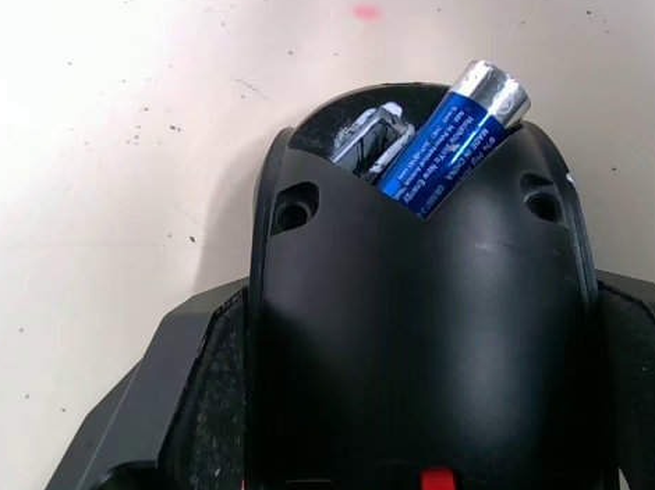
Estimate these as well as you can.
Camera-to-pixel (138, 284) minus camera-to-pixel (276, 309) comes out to 2.8 cm.
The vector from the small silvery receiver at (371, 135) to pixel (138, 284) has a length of 5.6 cm.
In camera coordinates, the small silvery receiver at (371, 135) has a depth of 9.6 cm.
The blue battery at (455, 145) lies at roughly 8.9 cm from the camera.
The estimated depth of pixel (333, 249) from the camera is 8.7 cm.
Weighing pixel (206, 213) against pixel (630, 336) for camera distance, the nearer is pixel (630, 336).
